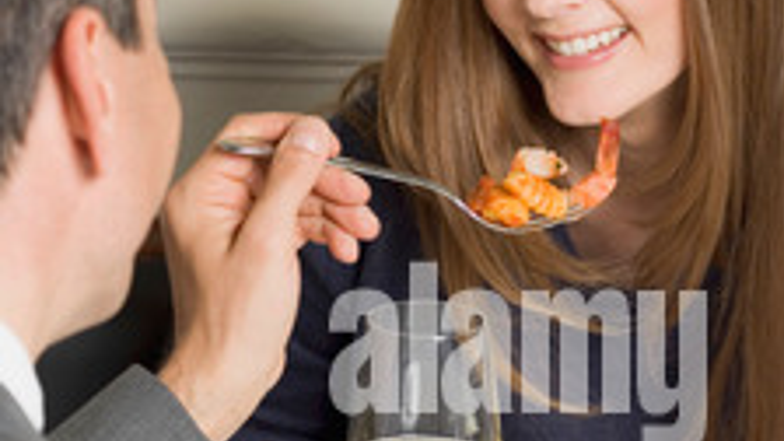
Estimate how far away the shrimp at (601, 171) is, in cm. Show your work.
Opposite edges: (619, 129), (576, 214)
True size ≈ 5.6 cm
Size in the image = √((619 − 576)² + (214 − 129)²) = 95 px
Focal length ≈ 3740 px
Depth = focal length × true size ÷ size in the image = 3740 × 5.6 ÷ 95 = 220.5 cm
